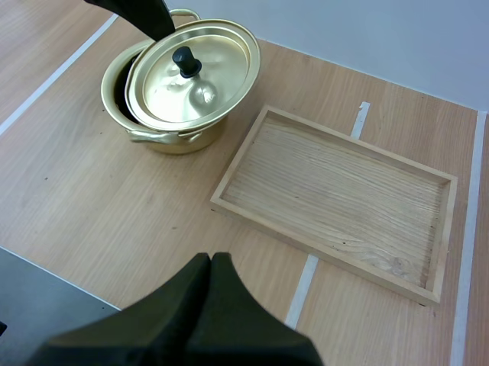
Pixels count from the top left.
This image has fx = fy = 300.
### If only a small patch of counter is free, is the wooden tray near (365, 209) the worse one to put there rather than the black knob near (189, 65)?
yes

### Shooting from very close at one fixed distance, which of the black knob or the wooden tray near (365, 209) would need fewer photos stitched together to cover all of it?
the black knob

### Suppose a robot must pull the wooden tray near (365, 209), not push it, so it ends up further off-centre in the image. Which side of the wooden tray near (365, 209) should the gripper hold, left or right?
right

